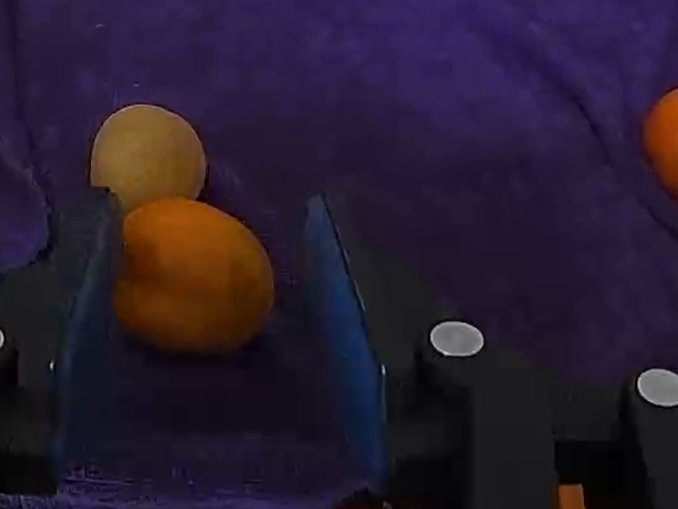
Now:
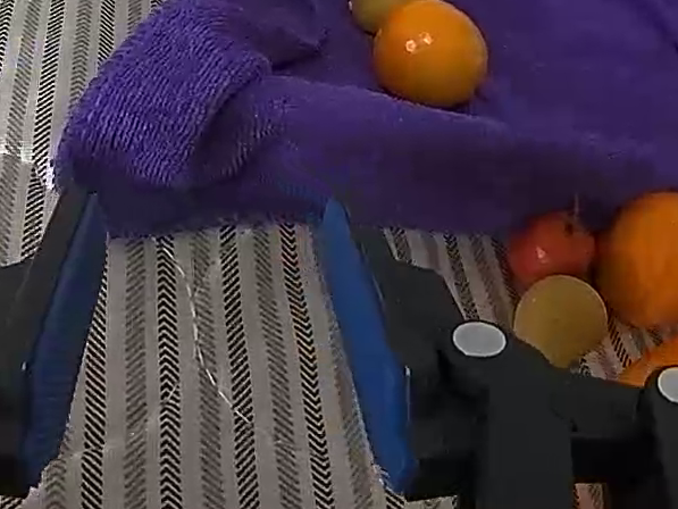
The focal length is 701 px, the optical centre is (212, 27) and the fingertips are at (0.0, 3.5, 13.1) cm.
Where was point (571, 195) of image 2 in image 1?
[384, 500]
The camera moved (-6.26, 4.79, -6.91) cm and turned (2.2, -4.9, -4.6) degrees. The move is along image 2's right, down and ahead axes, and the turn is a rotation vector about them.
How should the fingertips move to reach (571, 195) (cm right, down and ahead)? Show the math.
In image 1: (384, 500)
Lens distortion: too large to triangulate
Depth by eye ≈ 16.7 cm
Right of the camera ≈ 9.7 cm
Down from the camera ≈ 4.5 cm
From the fingertips = (right, down, depth) - fingertips = (9.7, 4.5, 16.7) - (0.0, 3.5, 13.1) = (9.7, 1.0, 3.6) cm
Is that point where the fingertips would close? no
